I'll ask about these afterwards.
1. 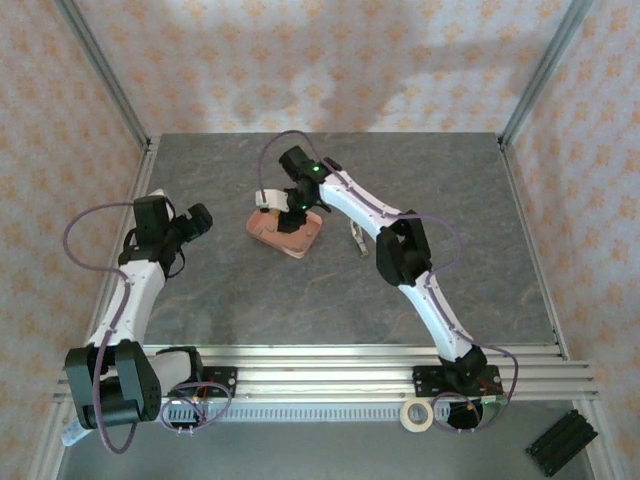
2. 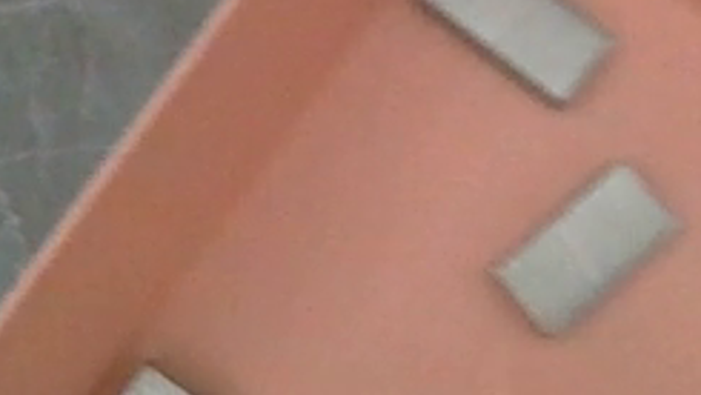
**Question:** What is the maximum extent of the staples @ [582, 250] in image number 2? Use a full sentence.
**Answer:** Lengthwise, the staples @ [582, 250] in image number 2 comes in at around 1.0 inches.

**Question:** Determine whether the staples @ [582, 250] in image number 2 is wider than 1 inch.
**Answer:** nope

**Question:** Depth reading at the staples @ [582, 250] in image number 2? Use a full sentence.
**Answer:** The distance between the lens and the staples @ [582, 250] in image number 2 is 6.1 inches.

